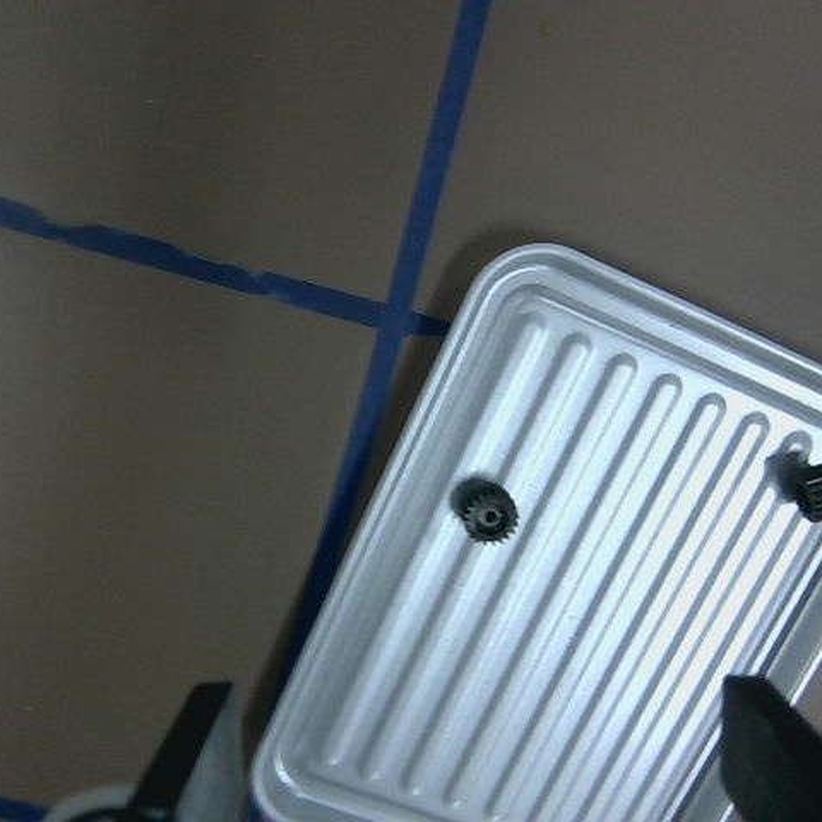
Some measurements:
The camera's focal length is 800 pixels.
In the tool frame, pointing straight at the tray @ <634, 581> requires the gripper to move down.
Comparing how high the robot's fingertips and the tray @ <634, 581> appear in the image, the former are lower.
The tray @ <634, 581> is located 18.9 centimeters from the end effector's fingertips.
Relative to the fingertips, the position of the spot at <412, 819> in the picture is lower.
